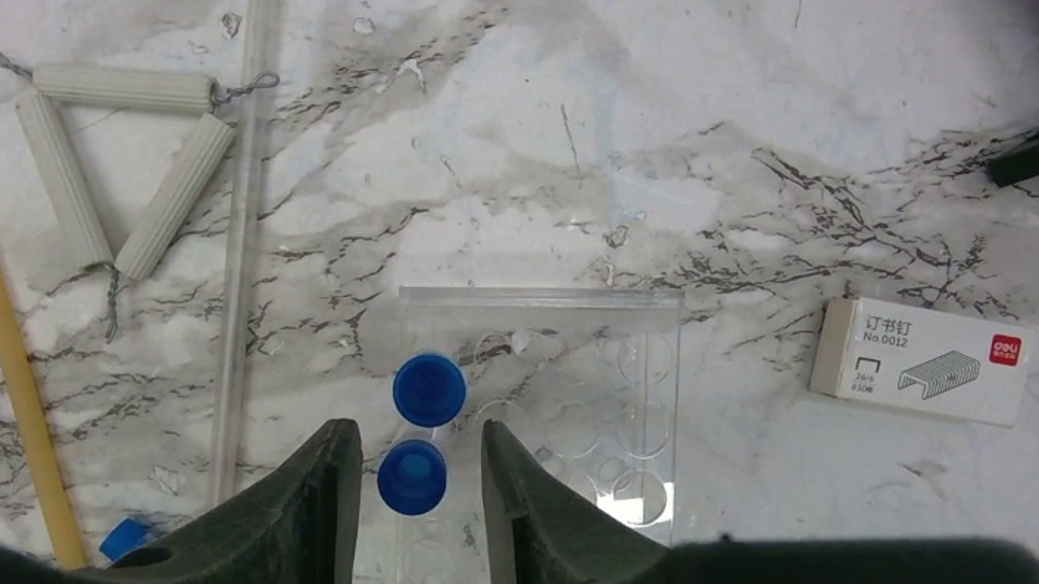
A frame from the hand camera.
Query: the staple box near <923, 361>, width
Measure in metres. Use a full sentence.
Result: The span of the staple box near <923, 361> from edge to edge is 0.030 metres.
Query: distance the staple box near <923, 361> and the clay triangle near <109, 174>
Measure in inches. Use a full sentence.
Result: The actual distance between the staple box near <923, 361> and the clay triangle near <109, 174> is close to 10.0 inches.
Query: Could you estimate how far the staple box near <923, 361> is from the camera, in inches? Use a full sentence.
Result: The camera is separated from the staple box near <923, 361> by 7.3 inches.
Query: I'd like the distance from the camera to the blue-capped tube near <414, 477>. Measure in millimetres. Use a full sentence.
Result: Measured from the camera, the blue-capped tube near <414, 477> is 116 millimetres away.
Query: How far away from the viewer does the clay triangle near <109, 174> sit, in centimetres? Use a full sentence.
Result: In camera coordinates, the clay triangle near <109, 174> has a depth of 19.9 centimetres.
